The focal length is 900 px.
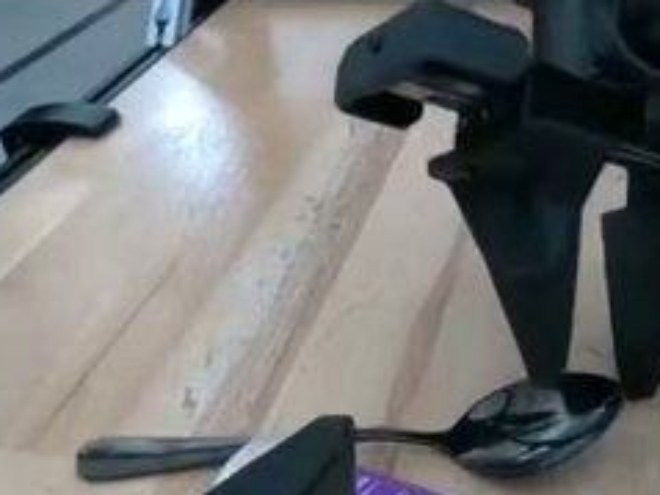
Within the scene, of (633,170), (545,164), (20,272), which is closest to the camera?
(545,164)

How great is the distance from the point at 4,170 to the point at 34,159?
1.8cm

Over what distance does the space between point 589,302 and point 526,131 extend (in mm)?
109

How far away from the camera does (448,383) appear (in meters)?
0.302

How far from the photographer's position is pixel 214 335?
0.338 meters

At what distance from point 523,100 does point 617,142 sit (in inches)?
1.26

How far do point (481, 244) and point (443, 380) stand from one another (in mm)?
53

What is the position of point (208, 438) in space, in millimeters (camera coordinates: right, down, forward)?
(-38, 62, 290)

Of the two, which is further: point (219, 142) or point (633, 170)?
point (219, 142)

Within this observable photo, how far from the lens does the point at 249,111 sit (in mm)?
510

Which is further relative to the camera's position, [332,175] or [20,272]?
[332,175]

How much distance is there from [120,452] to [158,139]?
9.35 inches

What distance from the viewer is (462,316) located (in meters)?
0.332

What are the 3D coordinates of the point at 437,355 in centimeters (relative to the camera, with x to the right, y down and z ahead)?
(3.9, 3.9, 31.4)

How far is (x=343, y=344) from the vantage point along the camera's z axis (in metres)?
0.326

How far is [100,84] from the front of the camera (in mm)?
560

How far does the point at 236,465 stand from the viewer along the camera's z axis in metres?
0.274

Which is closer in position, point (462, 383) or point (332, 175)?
point (462, 383)

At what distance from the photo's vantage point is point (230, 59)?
0.583 meters

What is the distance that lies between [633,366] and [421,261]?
0.363ft

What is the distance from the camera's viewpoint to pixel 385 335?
32.7cm

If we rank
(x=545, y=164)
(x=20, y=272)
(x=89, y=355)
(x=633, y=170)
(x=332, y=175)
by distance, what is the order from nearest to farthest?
(x=545, y=164) → (x=633, y=170) → (x=89, y=355) → (x=20, y=272) → (x=332, y=175)

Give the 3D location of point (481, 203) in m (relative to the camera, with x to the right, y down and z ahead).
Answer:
(0.048, -0.014, 0.275)
